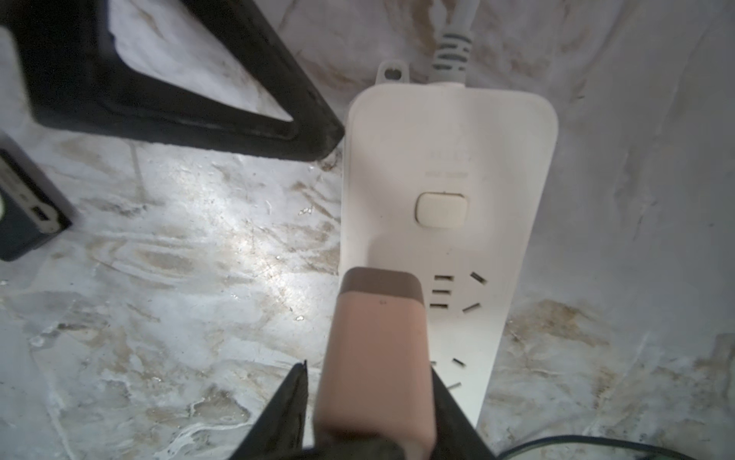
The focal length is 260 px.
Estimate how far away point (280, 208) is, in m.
0.123
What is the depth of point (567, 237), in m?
0.131
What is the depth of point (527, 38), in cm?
10.2
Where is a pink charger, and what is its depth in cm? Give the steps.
Location: (378, 350)
Edges: (325, 354), (430, 369)
Size in pixels = √((430 - 325)² + (369 - 354)²) = 106 px
Actual size ≈ 2.6 cm
Depth = focal length · actual size / size in pixels = 260 · 2.6 / 106 = 6.4 cm
